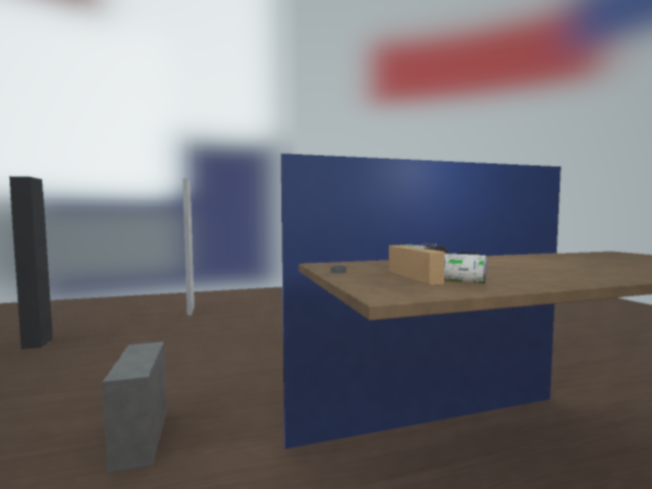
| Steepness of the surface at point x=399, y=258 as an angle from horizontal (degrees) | 90° |
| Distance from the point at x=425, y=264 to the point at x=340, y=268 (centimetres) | 27.9 cm |
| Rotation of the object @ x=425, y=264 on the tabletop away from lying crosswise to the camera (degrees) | 74° |
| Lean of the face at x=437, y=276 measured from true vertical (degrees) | 0° |
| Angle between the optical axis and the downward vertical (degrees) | 86° |
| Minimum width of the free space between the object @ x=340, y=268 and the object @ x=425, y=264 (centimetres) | 13.7 cm |
